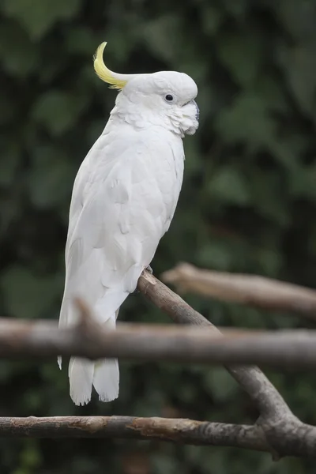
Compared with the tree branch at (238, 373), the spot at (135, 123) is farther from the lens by 0.7 m.
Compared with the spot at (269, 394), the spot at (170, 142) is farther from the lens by 0.7 m.
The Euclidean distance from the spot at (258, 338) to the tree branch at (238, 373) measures 0.4 m.
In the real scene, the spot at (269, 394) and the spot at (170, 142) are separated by 0.8 m, point to point.
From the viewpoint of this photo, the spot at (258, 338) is 1.3 m away.
